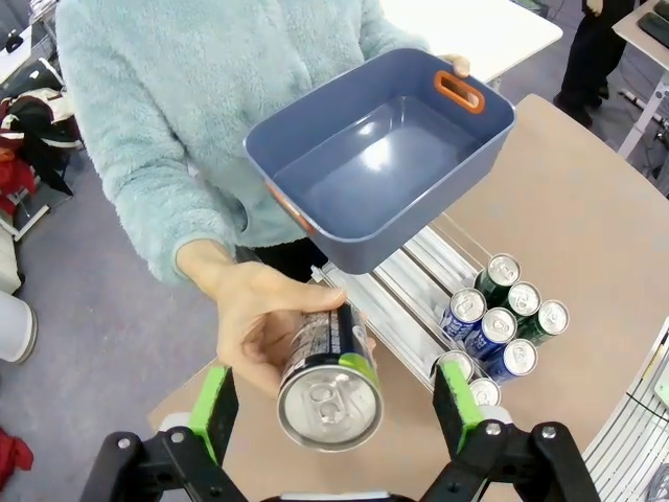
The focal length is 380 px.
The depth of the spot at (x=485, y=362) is 55.9 centimetres.
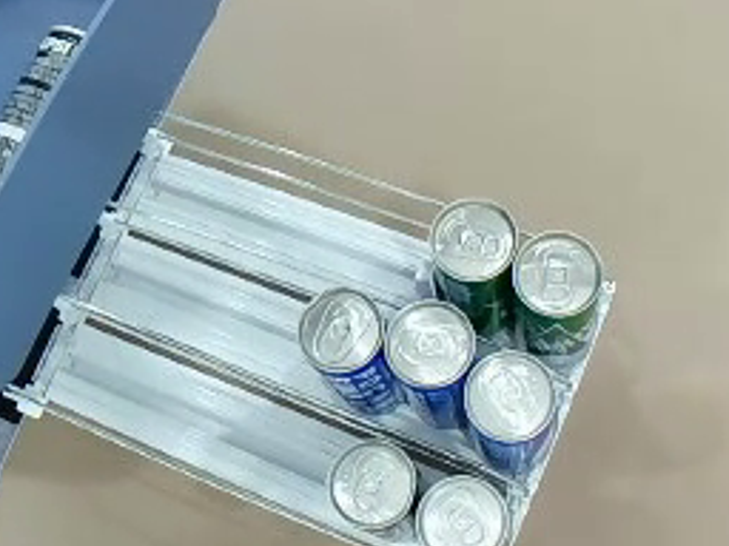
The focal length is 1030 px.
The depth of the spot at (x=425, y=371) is 56.9 centimetres.
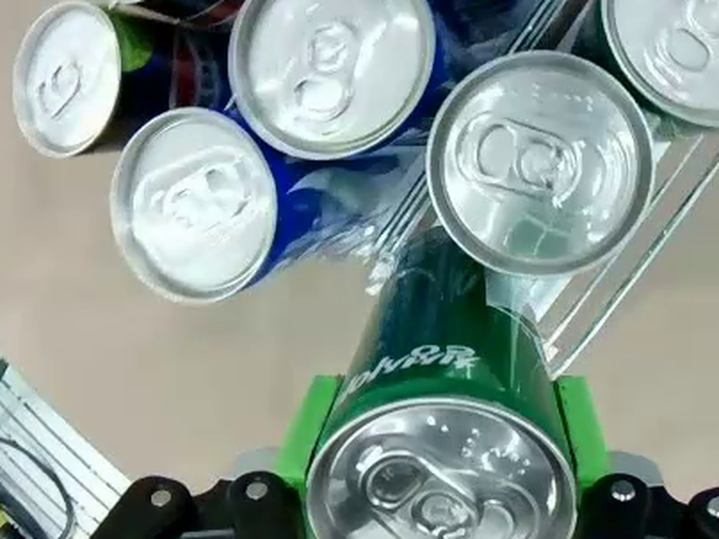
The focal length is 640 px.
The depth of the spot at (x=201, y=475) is 37.0 centimetres.
